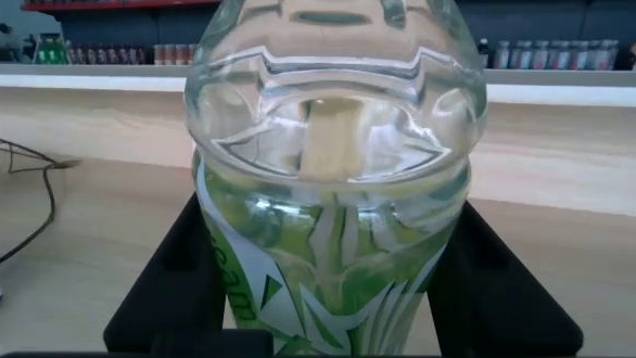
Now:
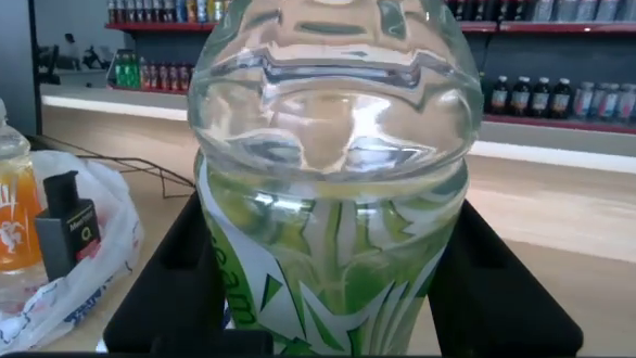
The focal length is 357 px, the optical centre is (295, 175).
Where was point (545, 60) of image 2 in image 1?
[468, 21]
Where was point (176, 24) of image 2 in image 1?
[97, 2]
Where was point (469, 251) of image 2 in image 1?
on the gripper
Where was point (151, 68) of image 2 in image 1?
[78, 52]
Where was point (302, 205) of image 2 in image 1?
moved
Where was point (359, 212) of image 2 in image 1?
moved
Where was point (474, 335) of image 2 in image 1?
on the gripper
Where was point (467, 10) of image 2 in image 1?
out of view
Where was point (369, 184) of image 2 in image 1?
moved
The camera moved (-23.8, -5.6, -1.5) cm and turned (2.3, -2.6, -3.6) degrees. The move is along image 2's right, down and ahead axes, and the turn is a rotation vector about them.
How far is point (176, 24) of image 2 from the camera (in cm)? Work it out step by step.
Match in image 1: (97, 2)
Lens distortion: small
Without the rotation = (97, 2) rotated by (-2.3, 2.6, 3.6) degrees = (131, 12)
Disparity in x = 131 - 176 = -45 px
Pixels from centre = 131 - 295 = -164 px
Depth = (focal length · move right - pixels from centre · move ahead) / disparity = (357 · (-23.8) - (-164) · (-1.5)) / (-45) = (-8496.6 - 246) / (-45) = -8742.6 / (-45) = 194.3 cm
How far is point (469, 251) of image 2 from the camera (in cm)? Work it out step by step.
Match in image 1: it moves with the camera, so can't triangulate
Depth by eye ≈ 8.6 cm
